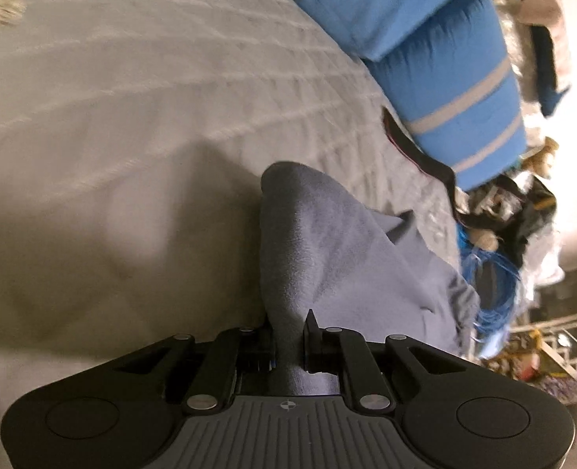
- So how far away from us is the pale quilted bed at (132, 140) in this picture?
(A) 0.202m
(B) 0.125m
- B
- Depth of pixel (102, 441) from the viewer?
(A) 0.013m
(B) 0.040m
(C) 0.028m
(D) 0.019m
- B
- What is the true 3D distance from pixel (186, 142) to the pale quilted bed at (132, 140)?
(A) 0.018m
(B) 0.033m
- B
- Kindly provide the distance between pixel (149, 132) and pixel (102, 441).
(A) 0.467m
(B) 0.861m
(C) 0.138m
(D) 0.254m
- C
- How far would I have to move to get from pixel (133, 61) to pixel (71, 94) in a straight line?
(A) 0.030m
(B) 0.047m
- B
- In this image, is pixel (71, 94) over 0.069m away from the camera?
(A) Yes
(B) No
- A
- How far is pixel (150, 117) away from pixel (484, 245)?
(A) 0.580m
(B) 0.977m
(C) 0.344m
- B
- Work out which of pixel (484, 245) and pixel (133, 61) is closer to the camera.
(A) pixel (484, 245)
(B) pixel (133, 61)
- B
